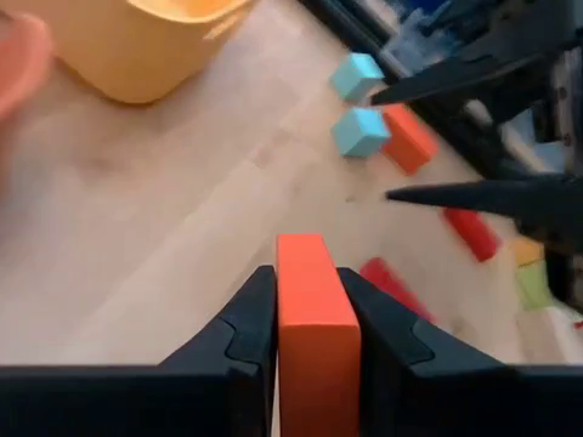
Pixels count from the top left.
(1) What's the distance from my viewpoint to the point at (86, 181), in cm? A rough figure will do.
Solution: 20 cm
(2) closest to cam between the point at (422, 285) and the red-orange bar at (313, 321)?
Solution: The red-orange bar at (313, 321)
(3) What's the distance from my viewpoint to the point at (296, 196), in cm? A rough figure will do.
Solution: 29 cm
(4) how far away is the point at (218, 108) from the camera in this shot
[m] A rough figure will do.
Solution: 0.28 m
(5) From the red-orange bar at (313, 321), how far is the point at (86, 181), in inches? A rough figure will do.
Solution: 7 in
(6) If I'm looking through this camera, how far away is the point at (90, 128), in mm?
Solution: 219 mm
